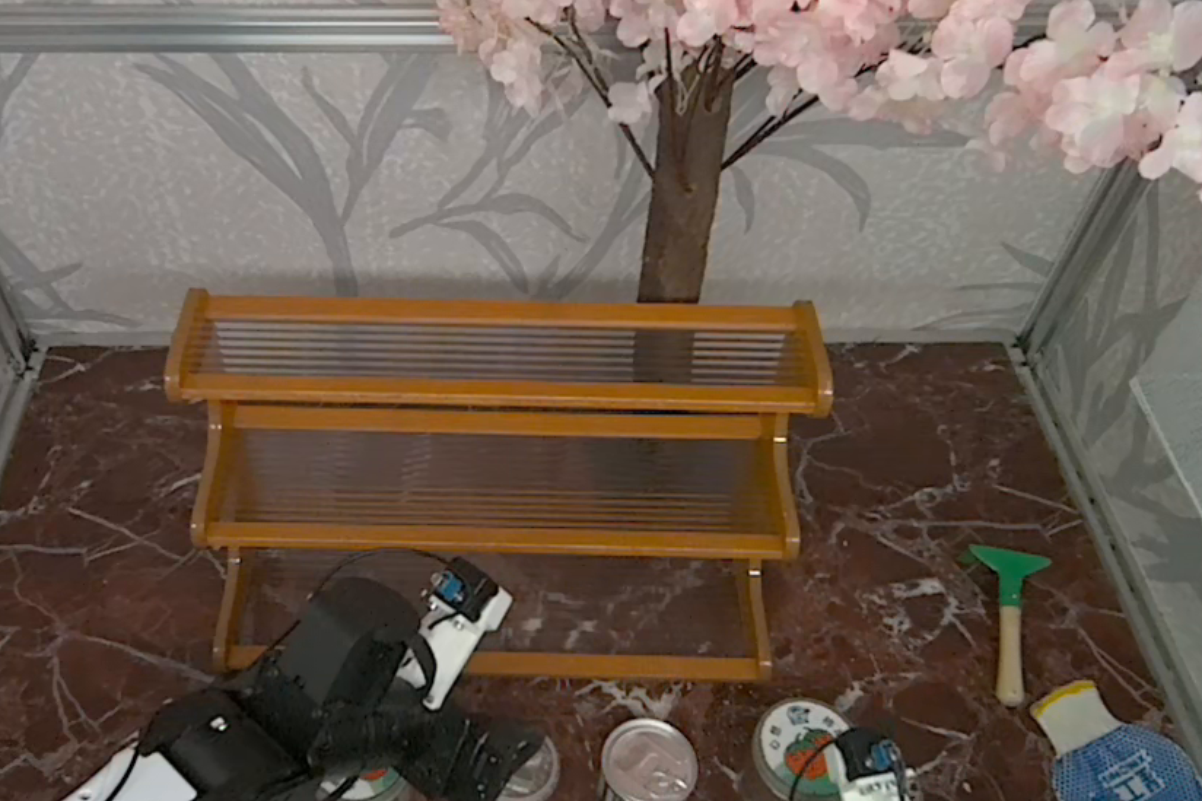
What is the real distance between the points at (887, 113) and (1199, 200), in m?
0.209
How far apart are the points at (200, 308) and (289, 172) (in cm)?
31.0
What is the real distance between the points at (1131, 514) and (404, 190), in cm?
82.9
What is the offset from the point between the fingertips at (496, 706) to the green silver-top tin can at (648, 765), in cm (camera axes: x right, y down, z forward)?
12.2, 6.3, 6.4
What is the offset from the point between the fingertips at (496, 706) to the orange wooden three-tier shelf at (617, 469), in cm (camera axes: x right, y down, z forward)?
13.3, -16.3, 34.0
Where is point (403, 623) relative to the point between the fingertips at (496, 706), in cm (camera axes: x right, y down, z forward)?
-5.7, -9.1, -16.7
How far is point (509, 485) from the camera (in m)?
1.102
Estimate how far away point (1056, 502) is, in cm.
109.5
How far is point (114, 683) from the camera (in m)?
0.967
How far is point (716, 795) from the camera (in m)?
0.899
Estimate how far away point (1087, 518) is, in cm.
110.5
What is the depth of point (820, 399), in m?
0.783
